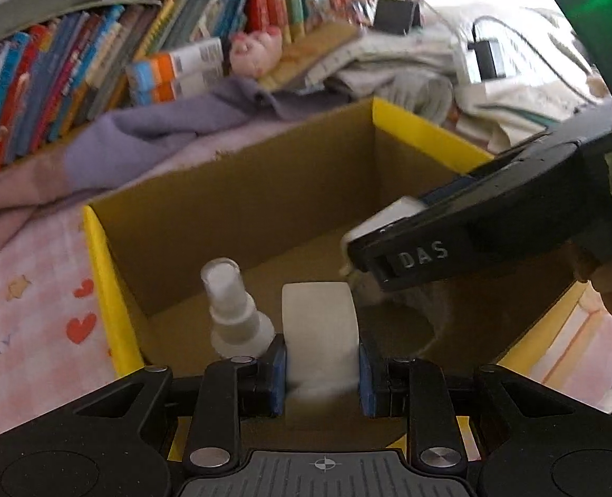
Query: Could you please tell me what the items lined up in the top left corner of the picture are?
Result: Books
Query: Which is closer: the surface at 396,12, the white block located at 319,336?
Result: The white block located at 319,336
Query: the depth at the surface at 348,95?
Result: 57.6 cm
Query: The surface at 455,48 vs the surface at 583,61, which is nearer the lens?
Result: The surface at 455,48
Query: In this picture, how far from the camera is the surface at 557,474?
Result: 4.7 cm
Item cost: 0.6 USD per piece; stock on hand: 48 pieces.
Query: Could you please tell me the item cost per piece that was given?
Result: 0.6 USD
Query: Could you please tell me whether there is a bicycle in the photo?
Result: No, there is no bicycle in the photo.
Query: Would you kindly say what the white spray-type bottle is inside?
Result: A box with yellow edges
